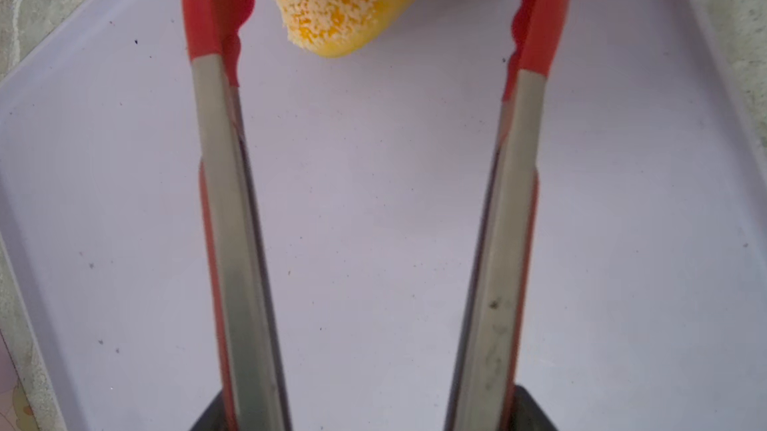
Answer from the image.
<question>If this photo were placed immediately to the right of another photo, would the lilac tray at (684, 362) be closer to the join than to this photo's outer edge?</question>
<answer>no</answer>
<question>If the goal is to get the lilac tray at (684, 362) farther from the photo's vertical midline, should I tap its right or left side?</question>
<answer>left</answer>
